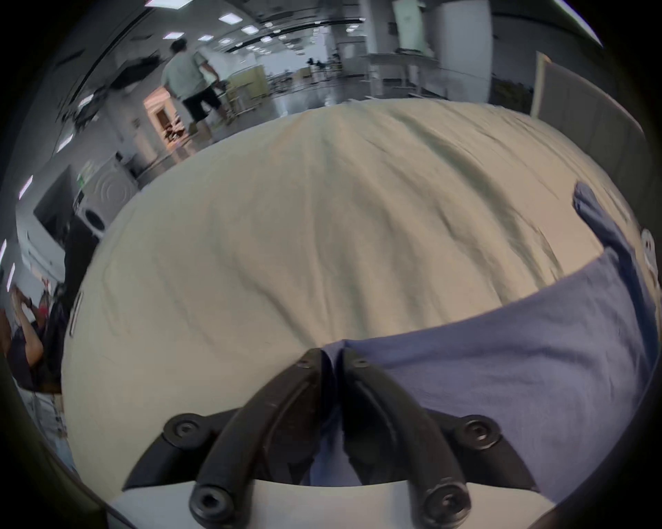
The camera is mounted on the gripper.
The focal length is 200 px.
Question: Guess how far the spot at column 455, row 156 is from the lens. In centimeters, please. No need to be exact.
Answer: 21

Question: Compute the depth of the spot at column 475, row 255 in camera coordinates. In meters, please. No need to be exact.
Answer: 0.13

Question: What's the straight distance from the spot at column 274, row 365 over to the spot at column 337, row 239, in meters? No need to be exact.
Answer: 0.10

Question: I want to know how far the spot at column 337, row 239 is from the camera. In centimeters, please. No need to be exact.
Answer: 16

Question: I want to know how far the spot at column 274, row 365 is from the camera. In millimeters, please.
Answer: 109

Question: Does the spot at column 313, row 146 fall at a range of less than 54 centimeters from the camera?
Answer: Yes.

